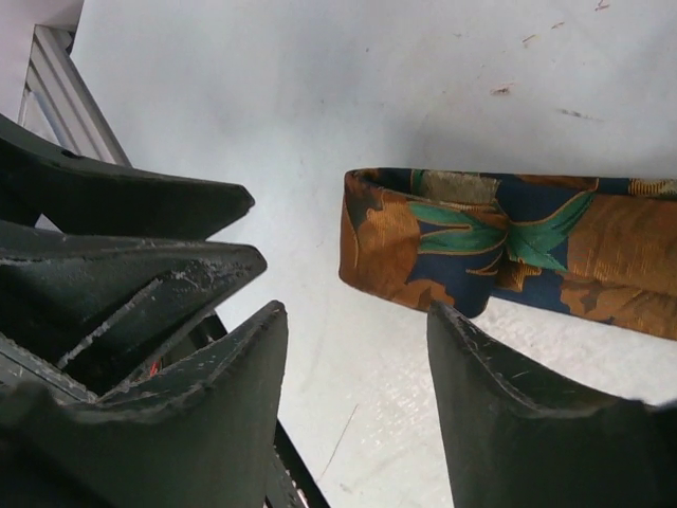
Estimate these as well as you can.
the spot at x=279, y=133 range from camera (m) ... 0.27
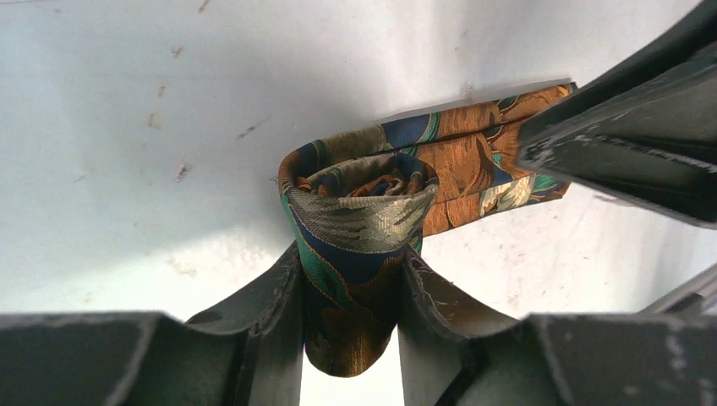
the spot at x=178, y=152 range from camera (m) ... 0.14
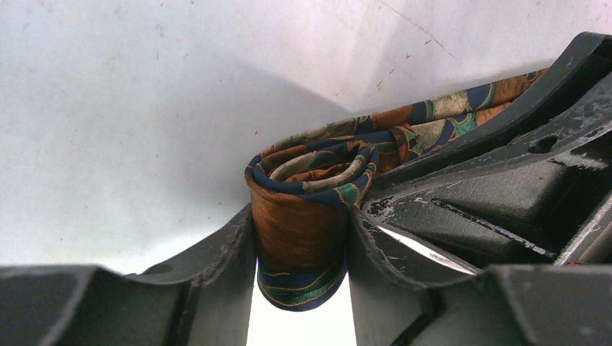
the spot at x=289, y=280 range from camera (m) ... 0.13
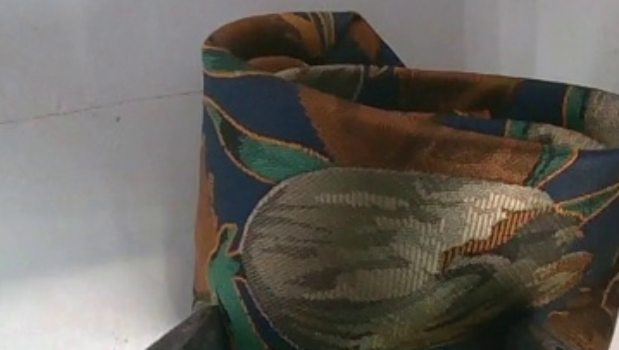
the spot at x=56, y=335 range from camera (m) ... 0.17
